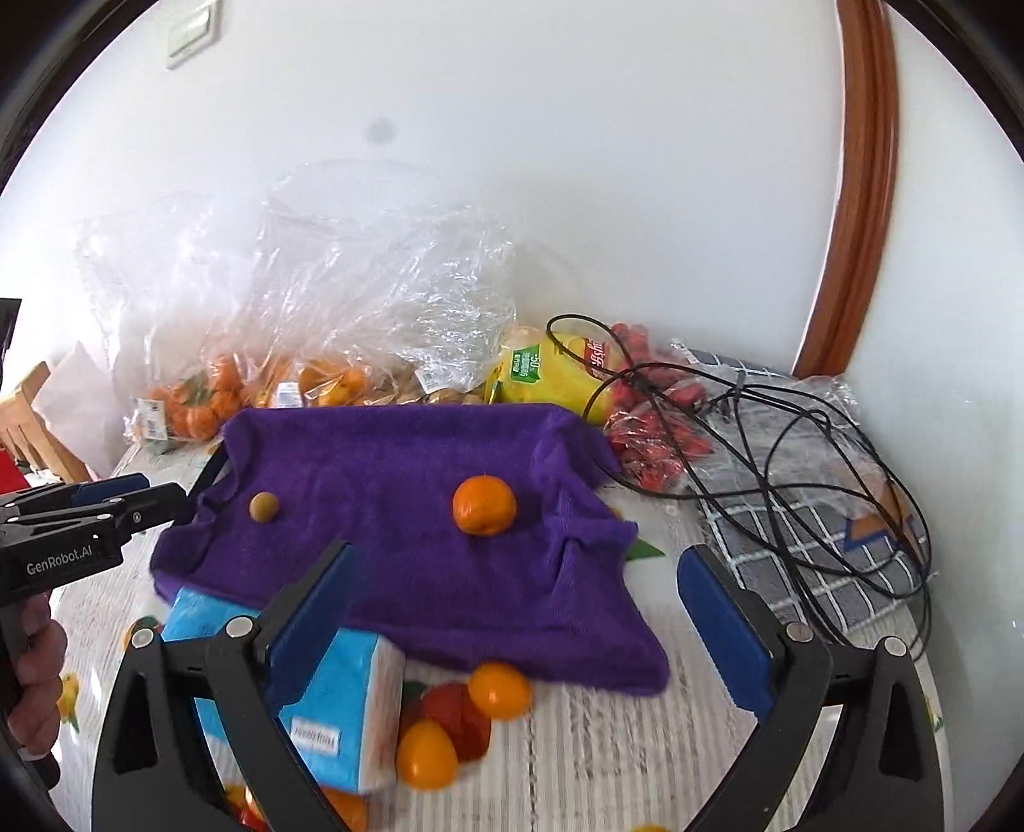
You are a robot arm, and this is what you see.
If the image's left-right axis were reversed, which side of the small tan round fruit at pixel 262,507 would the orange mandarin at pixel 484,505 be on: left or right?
left
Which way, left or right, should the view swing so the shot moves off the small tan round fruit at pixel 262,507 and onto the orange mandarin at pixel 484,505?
right
